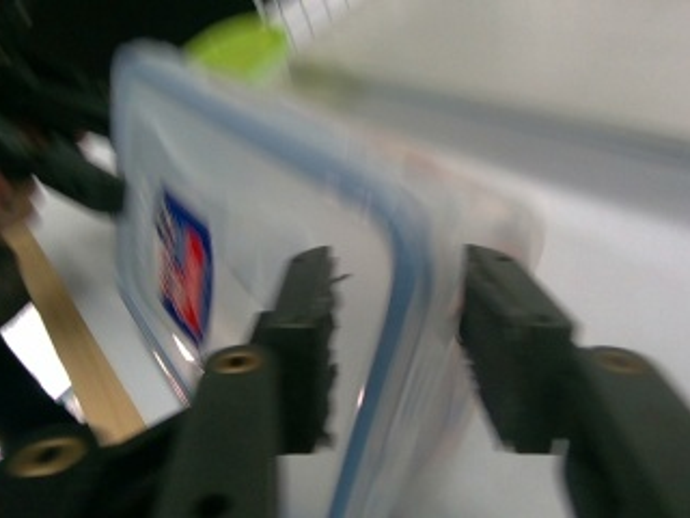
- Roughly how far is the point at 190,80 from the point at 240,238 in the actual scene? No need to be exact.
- around 7 cm
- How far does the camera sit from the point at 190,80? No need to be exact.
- around 19 cm
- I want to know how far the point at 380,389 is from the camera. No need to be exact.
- around 11 cm
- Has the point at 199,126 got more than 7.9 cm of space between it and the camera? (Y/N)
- Y
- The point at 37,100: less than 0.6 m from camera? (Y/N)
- Y
